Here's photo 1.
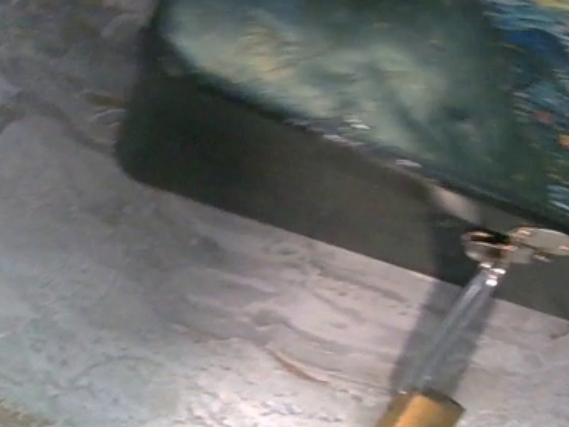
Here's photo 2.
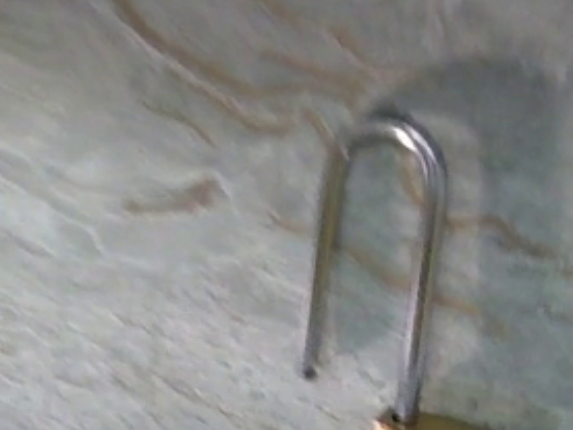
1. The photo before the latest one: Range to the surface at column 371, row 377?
0.229 m, roughly.
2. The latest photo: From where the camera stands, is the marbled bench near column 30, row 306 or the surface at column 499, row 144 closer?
the surface at column 499, row 144
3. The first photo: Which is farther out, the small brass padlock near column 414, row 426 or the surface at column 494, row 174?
The small brass padlock near column 414, row 426 is the more distant one.
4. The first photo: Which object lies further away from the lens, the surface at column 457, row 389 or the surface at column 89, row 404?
The surface at column 457, row 389 sits farther back.
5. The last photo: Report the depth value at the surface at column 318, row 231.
Looks like 0.157 m.
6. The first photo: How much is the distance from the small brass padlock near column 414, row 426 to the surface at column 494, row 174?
Around 0.096 m, point to point.
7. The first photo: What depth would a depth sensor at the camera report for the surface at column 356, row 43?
About 0.154 m.
